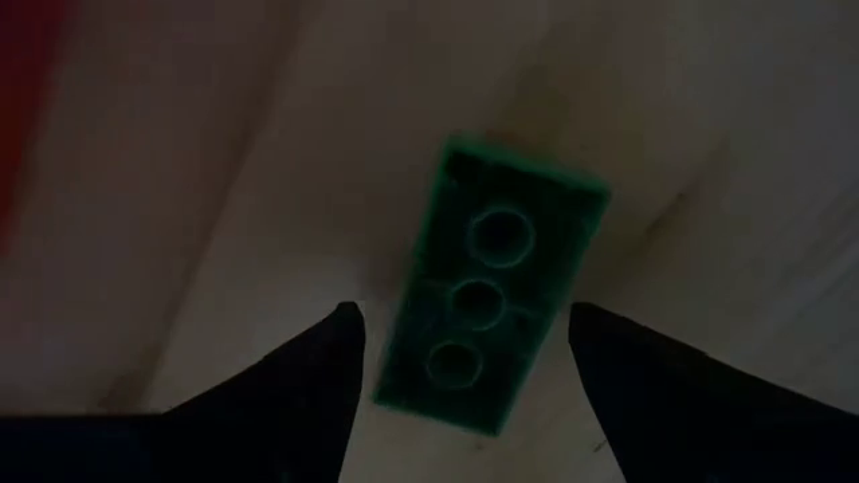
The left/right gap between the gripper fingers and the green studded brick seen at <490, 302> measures 0.5 centimeters to the right.
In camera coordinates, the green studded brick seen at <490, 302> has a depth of 11.7 centimeters.
